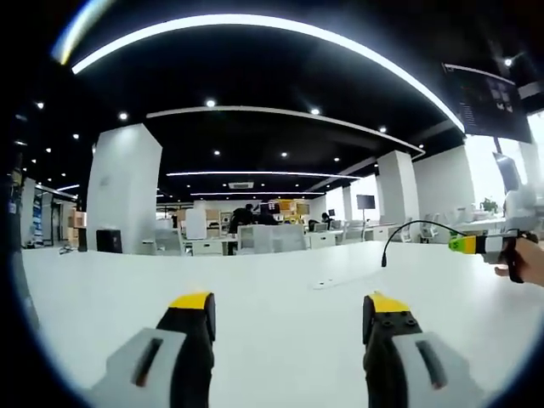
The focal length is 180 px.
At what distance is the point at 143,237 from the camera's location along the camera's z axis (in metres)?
2.094

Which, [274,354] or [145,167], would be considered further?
[145,167]

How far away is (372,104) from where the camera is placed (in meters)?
2.521

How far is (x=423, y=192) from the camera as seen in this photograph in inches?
163.25

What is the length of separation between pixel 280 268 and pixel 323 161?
4.755 m

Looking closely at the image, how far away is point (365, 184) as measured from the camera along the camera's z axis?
5.575 m

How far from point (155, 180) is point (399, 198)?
206.83 inches

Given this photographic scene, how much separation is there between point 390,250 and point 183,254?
221.2cm

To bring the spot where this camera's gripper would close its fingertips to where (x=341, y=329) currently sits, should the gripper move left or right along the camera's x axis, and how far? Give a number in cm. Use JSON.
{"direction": "right", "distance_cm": 8.3}

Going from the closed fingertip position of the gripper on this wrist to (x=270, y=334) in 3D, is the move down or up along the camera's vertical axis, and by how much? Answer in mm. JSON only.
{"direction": "down", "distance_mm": 127}

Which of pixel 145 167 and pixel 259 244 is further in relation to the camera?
pixel 145 167

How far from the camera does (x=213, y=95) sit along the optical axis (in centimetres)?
223.1

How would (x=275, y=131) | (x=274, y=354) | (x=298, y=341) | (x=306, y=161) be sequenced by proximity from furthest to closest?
(x=306, y=161), (x=275, y=131), (x=298, y=341), (x=274, y=354)

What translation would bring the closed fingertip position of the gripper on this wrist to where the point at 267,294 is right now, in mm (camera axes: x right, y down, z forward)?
(-38, 142, 247)

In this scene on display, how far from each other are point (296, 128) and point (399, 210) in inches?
119.39

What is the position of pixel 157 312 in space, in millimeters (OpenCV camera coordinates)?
(-233, 188, 223)

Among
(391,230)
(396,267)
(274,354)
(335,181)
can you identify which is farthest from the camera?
(335,181)

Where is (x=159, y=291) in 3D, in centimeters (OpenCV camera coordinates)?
(-30.5, 20.0, 32.0)

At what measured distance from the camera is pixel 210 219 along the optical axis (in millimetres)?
2893

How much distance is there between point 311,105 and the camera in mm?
2711

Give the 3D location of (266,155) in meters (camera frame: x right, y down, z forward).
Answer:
(-0.491, -1.390, 4.512)

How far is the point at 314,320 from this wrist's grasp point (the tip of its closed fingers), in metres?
0.180

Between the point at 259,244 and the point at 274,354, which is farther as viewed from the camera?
the point at 259,244

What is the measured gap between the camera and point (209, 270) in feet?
1.921

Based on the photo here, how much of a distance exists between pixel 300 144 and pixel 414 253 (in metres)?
3.873

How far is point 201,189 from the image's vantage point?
5.321 metres

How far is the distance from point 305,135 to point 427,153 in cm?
373.5
